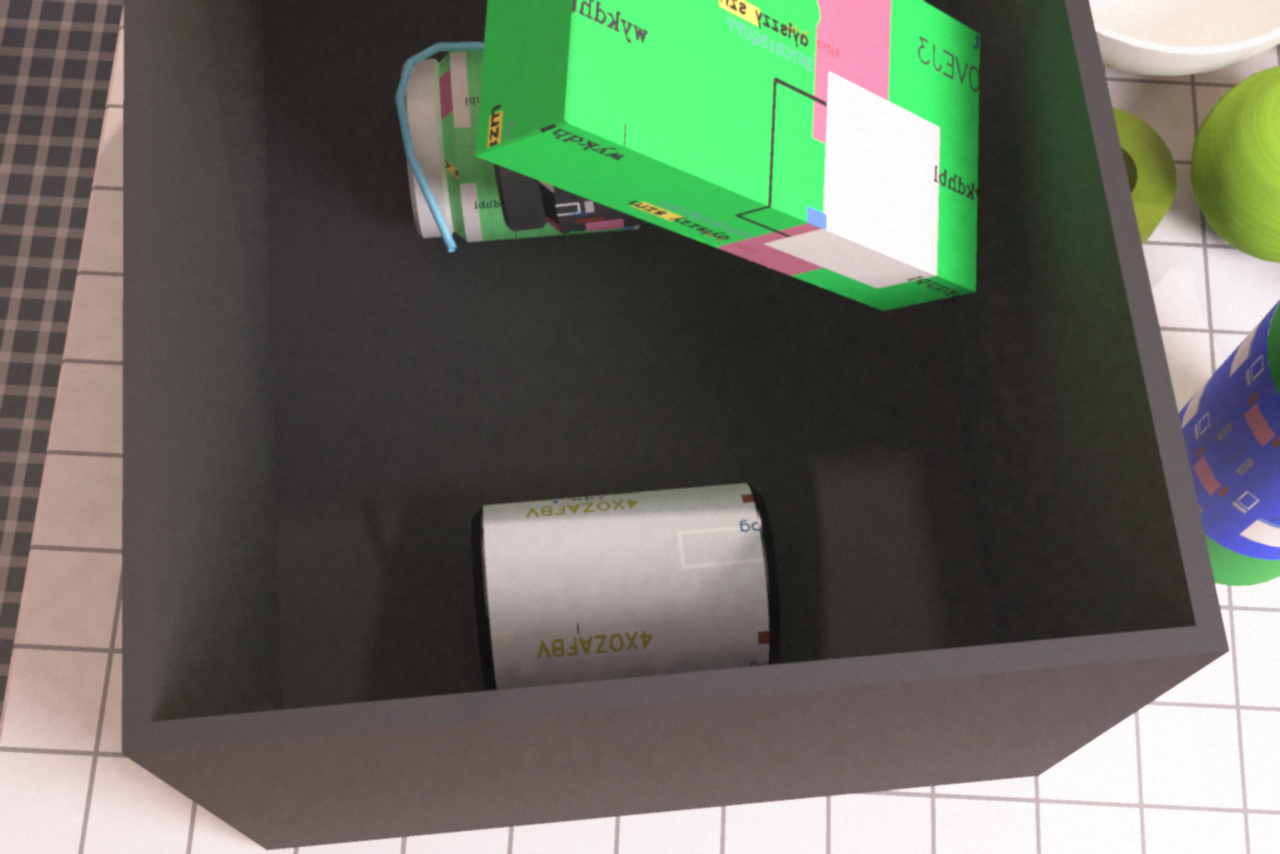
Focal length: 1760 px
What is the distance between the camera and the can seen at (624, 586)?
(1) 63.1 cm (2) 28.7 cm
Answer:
1
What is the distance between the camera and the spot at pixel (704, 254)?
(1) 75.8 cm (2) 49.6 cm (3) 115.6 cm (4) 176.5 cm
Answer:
1
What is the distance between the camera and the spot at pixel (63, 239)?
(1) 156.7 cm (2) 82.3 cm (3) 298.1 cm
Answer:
1
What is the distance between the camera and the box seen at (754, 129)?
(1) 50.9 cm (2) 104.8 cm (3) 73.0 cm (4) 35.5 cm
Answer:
1
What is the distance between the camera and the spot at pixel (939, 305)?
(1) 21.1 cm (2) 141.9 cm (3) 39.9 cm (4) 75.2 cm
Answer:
4
